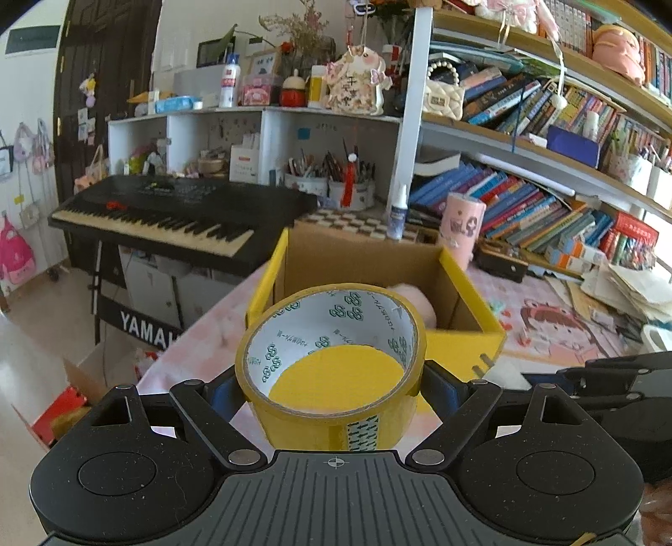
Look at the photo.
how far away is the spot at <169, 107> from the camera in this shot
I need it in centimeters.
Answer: 84.0 centimeters
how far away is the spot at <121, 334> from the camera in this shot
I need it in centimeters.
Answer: 110.1 centimeters
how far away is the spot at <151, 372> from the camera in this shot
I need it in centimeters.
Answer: 32.5 centimeters
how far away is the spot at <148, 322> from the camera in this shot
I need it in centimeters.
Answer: 93.0 centimeters
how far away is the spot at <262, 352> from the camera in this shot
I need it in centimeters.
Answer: 14.1 centimeters
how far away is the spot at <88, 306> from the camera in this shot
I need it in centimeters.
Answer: 144.7 centimeters
